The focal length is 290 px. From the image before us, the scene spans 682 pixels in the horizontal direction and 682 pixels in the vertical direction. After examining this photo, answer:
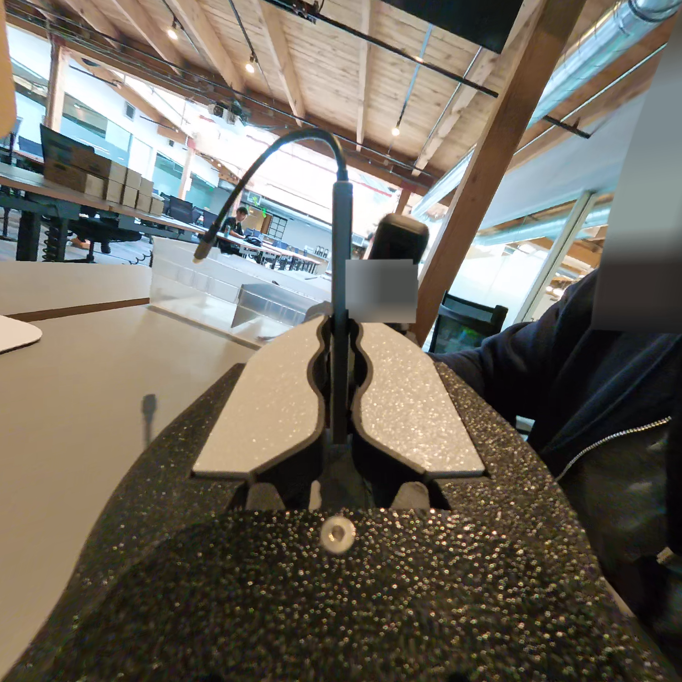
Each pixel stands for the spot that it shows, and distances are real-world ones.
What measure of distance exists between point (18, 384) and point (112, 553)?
9.67 inches

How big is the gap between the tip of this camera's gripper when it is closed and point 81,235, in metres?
3.018

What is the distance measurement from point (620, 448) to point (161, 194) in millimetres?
5957

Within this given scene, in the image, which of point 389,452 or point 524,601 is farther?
point 389,452

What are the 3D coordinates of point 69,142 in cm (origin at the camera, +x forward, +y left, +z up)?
(203.1, 192.5, 140.6)

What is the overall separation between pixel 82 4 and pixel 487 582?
8.197 m

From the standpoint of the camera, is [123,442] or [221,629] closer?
[221,629]

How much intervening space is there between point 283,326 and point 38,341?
0.262 metres

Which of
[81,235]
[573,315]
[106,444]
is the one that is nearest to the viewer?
[106,444]

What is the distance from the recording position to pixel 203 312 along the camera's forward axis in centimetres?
44.4

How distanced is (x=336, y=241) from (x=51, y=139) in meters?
3.116

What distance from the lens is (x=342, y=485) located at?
9.17 inches

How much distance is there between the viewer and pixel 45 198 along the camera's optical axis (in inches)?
59.60

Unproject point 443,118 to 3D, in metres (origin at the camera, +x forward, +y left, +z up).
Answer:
(3.905, -1.403, 3.037)

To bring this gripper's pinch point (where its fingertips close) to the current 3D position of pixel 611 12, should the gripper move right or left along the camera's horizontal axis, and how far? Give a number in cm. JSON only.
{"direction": "right", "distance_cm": 144.9}

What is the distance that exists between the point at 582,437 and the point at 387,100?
17.919 feet

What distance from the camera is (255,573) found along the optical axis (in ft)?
0.146

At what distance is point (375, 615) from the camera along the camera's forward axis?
0.133 ft

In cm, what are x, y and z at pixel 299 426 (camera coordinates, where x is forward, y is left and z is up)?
(7.2, 1.1, -2.2)

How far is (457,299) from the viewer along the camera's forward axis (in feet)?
4.236

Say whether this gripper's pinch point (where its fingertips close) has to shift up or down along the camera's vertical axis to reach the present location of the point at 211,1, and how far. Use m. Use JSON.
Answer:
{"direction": "up", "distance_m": 4.377}

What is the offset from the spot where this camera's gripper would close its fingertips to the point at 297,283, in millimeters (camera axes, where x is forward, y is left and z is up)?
(491, 95, 115)

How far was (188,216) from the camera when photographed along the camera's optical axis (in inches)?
181.77

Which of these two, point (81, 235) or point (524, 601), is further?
point (81, 235)

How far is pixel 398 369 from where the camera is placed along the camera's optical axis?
0.091 m

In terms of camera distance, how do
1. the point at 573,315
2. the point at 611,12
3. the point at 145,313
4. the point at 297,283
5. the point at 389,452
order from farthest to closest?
the point at 611,12 → the point at 297,283 → the point at 145,313 → the point at 573,315 → the point at 389,452

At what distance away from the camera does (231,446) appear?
0.068m
